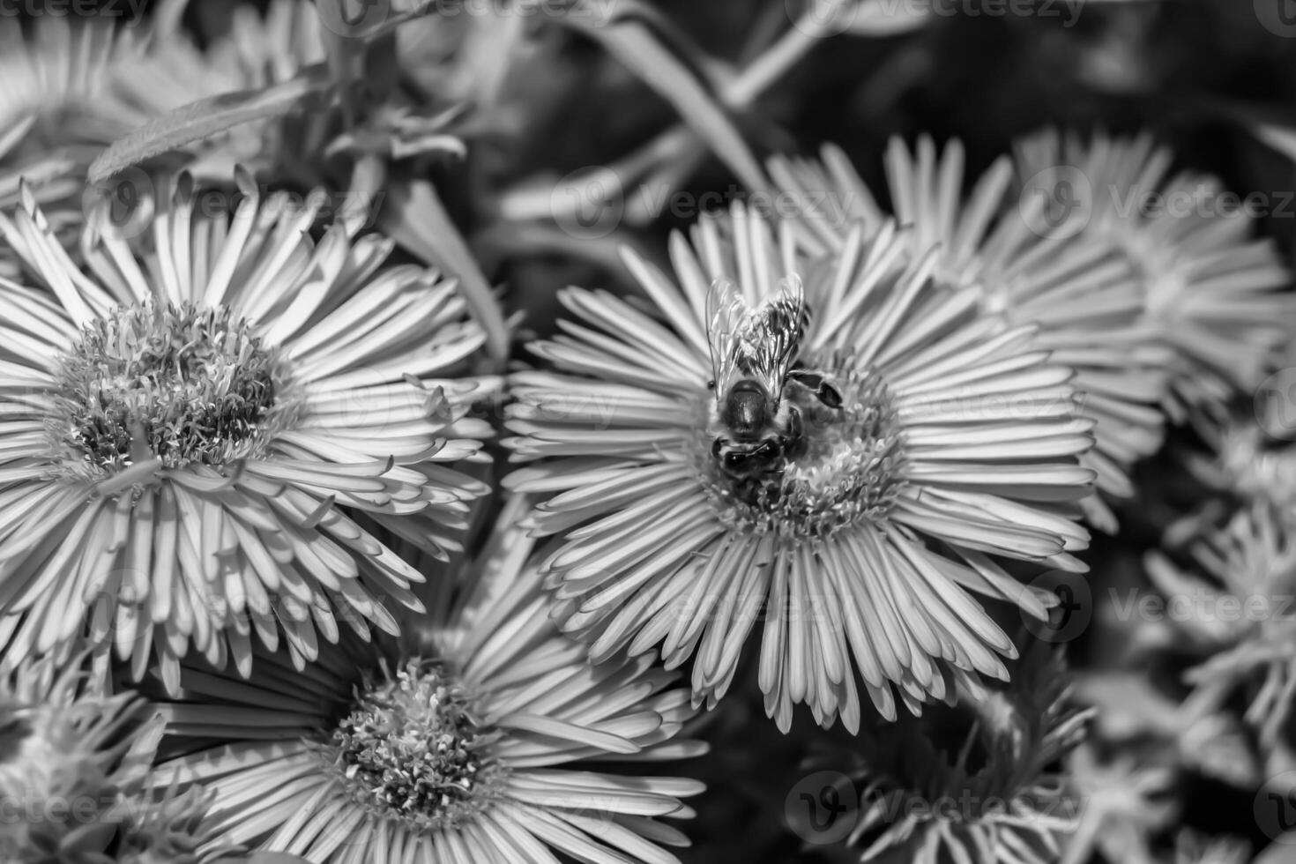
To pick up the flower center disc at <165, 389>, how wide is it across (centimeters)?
About 1.4 centimeters, judging by the image.
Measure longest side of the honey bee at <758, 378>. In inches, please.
Around 0.5 inches, longest side.
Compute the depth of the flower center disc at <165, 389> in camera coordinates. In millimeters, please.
It's 122 millimeters away.
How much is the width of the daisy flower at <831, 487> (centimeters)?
Just about 3.8 centimeters.
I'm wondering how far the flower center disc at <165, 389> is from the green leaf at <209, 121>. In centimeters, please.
Approximately 1.8 centimeters.
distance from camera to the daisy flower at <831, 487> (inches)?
5.0 inches from the camera.
